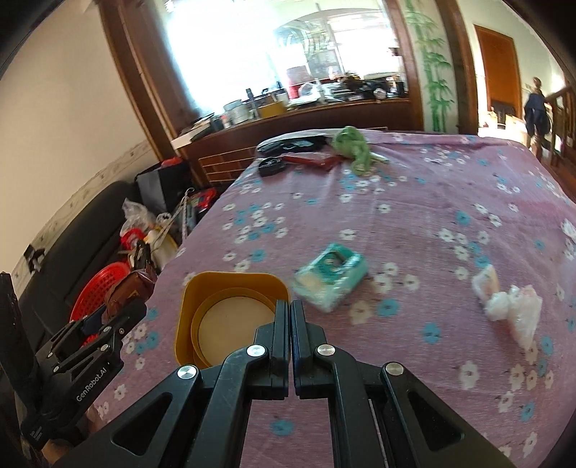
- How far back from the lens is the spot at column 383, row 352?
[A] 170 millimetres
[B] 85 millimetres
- A
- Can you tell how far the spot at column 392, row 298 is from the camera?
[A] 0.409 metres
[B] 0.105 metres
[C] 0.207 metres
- C
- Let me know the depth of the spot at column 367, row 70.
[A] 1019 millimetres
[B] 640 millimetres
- B
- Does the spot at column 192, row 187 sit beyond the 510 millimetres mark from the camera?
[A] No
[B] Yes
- B
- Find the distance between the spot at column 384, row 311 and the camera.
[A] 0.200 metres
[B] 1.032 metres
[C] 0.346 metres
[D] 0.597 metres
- A
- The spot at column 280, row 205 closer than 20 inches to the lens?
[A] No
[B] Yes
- B
